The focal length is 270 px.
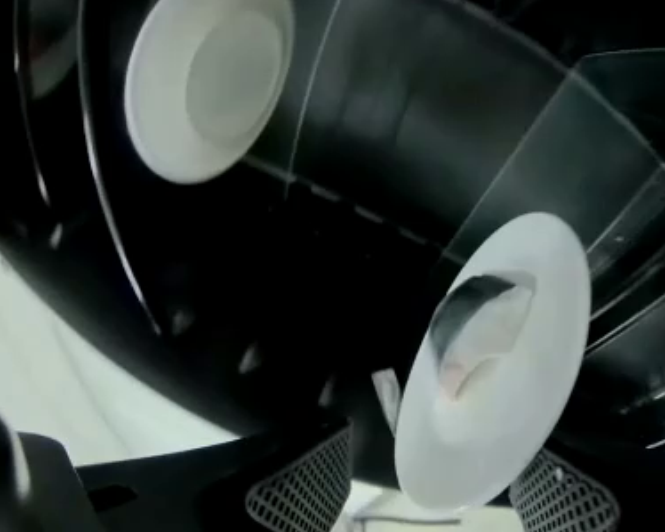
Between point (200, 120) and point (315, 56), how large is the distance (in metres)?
0.153

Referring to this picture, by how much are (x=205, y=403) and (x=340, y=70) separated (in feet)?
1.045

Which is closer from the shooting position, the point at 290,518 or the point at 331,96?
the point at 290,518

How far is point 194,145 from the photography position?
183 millimetres

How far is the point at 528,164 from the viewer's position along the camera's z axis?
0.228 m

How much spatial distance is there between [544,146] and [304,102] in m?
0.262

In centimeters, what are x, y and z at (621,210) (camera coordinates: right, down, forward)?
(32.7, -7.8, 19.7)

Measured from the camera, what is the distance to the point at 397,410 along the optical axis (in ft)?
0.648

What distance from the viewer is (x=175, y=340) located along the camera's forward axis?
0.214 m

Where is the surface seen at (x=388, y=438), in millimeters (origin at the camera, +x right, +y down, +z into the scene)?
(37, 137, 187)

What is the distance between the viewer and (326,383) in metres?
0.212

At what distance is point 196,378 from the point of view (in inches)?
7.91

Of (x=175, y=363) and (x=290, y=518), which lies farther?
(x=175, y=363)

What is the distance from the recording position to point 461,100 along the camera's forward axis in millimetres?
225

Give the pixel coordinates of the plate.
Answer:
(495, 358)

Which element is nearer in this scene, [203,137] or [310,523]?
[310,523]

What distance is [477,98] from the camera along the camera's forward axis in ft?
0.713

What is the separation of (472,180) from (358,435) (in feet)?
0.907
